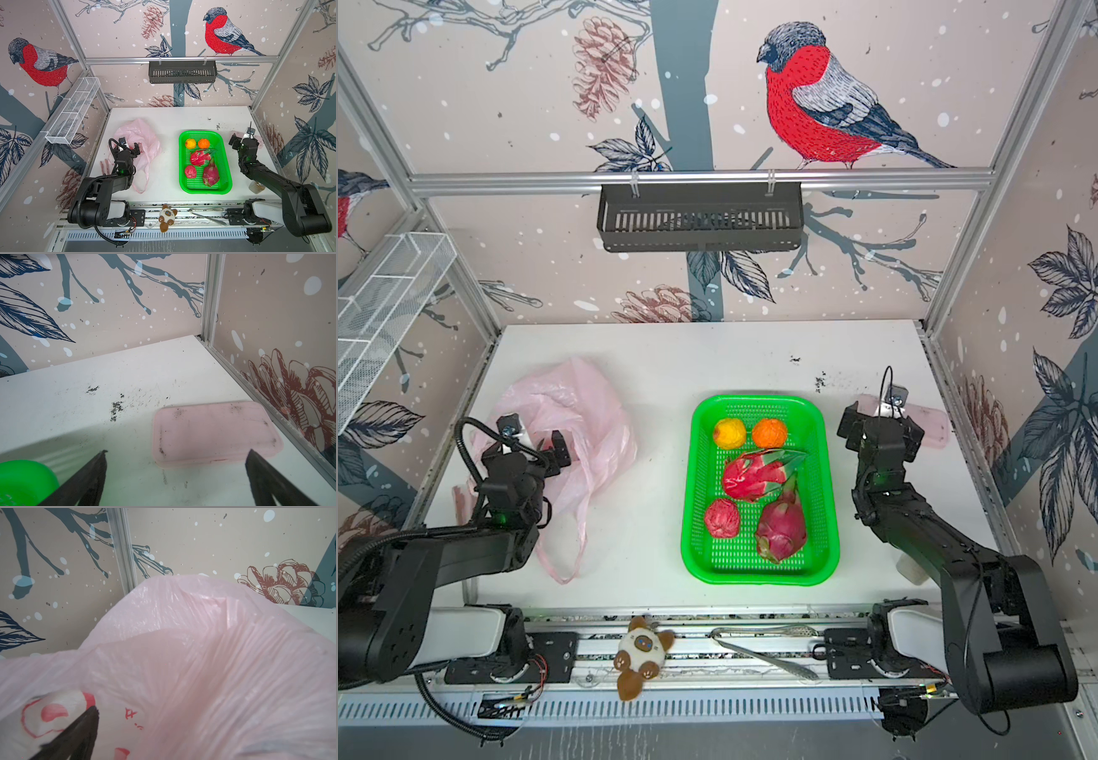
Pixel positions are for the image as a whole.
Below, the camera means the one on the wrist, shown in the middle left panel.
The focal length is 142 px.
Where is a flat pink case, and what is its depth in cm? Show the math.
Position in the image: (216, 428)
Endpoints: (152, 438), (274, 427)
Apparent size = sqrt((274 - 152)^2 + (438 - 427)^2) = 122 px
True size ≈ 20.0 cm
Depth = focal length * true size / apparent size = 142 * 20.0 / 122 = 23.3 cm
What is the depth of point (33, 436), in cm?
26.6
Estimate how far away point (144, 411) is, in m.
0.296
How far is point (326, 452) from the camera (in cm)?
26.2
